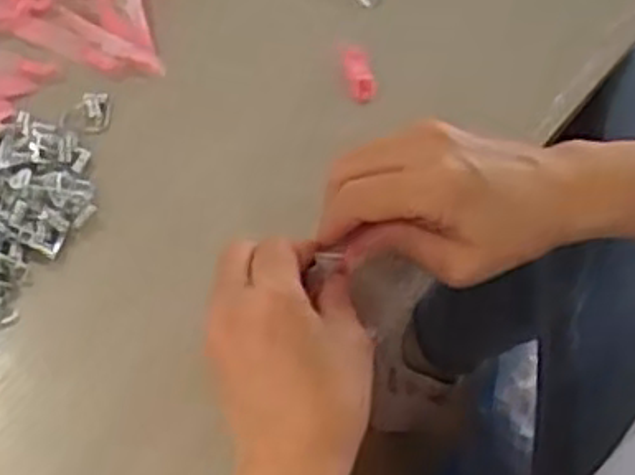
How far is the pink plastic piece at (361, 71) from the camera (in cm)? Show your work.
Edge pixels: (348, 46), (368, 102)
True size ≈ 3.2 cm
Size in pixels = √((368 - 348)² + (102 - 46)²) = 59 px
Focal length ≈ 970 px
Distance from the camera = focal length · true size / size in pixels = 970 · 3.2 / 59 = 52.6 cm
